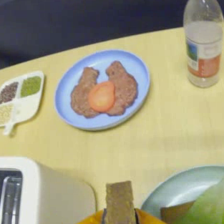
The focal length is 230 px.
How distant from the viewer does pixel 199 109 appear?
0.400 m

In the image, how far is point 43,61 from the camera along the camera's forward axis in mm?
632

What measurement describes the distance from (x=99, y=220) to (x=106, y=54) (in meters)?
0.453

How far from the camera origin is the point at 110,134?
1.386 ft

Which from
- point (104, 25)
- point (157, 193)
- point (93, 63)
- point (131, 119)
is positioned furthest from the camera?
point (104, 25)

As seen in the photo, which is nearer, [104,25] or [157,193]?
[157,193]

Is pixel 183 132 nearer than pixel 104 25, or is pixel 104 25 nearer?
pixel 183 132

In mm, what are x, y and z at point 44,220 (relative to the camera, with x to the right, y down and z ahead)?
(-73, 130, 210)

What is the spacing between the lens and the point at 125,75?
467 mm

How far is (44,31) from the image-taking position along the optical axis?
2.180 feet

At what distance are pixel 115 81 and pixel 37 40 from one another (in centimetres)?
39.0

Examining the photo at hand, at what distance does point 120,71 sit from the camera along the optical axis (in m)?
0.476

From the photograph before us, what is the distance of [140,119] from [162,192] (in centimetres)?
16.6

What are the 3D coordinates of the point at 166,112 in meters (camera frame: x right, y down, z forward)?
(0.100, 0.002, 0.416)

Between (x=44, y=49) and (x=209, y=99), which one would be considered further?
(x=44, y=49)

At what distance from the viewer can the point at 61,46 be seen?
719mm

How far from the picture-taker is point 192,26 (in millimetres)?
298

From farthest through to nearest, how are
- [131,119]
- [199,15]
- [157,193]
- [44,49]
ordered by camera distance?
1. [44,49]
2. [131,119]
3. [157,193]
4. [199,15]

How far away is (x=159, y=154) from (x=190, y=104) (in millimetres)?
124

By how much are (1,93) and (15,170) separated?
402 mm

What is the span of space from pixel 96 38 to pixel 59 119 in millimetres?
360

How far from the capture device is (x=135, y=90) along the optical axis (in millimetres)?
437

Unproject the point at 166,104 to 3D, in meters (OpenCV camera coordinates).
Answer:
(0.104, -0.015, 0.426)
